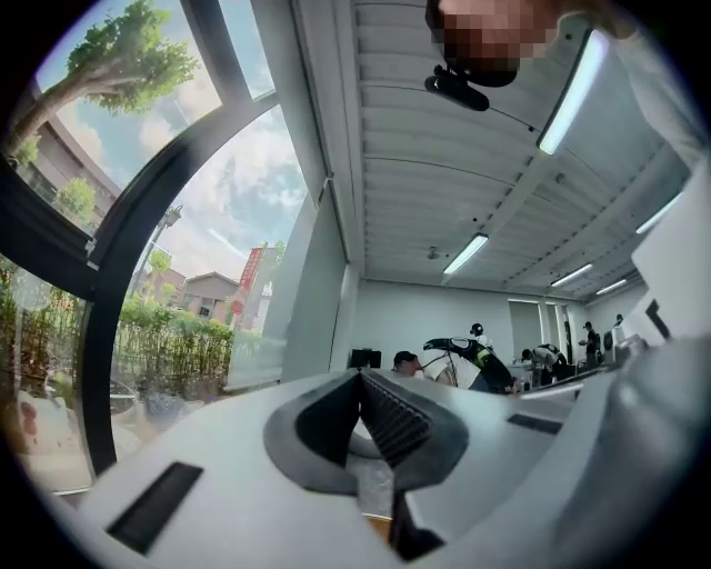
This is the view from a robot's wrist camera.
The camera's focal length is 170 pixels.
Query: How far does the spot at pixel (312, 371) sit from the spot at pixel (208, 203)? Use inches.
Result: 64 in.
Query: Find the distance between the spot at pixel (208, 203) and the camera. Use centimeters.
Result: 42 cm.
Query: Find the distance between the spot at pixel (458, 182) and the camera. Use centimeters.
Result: 156 cm.
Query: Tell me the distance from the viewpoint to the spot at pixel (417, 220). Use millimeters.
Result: 2260 mm.
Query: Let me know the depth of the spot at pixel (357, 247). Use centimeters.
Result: 269 cm.
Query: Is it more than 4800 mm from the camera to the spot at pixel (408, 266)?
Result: No.
